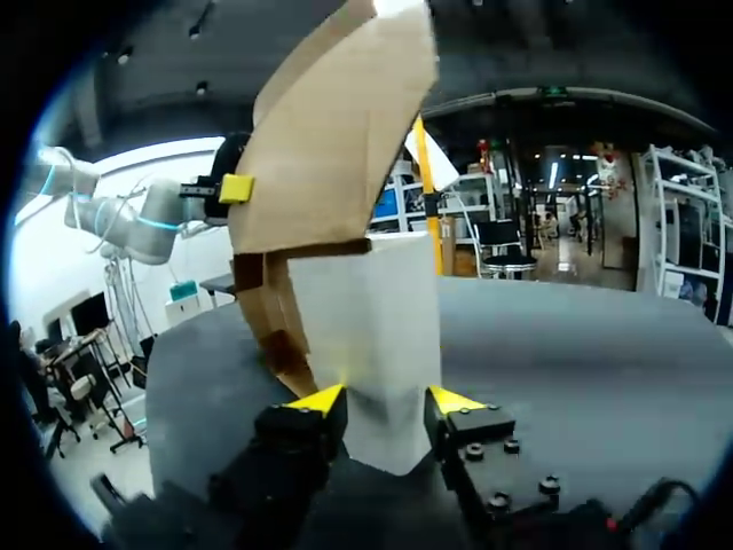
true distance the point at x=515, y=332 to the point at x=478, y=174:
2.4 metres.
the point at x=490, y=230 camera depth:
1.5 metres.
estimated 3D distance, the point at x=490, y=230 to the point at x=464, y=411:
1.7 metres.
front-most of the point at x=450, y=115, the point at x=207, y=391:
The point at x=207, y=391.
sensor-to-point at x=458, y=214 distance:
2.5 metres.
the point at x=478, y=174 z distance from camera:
2.2 metres.
